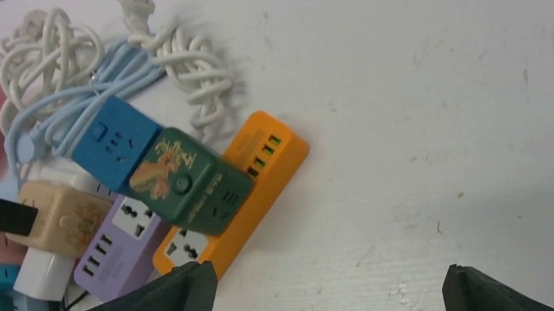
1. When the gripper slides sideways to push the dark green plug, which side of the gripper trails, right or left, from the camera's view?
right
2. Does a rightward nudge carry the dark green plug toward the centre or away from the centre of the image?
toward the centre
